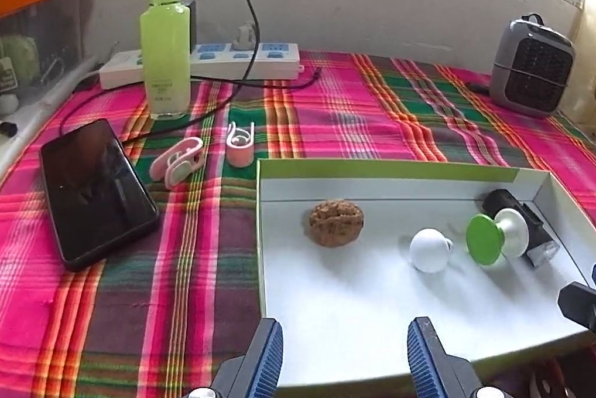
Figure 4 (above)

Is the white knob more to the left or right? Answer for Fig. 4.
right
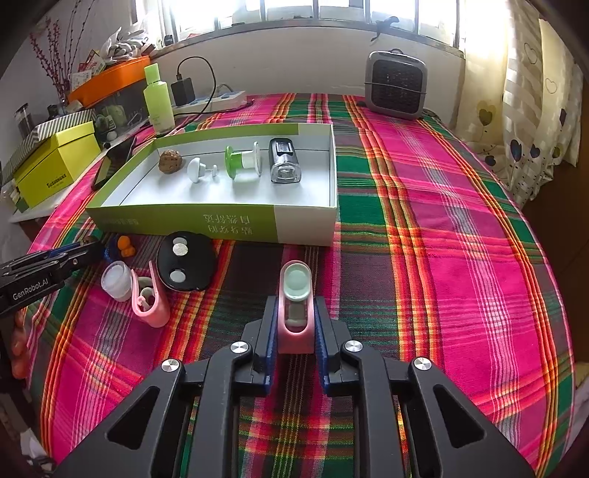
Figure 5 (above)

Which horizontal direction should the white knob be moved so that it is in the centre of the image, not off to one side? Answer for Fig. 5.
right
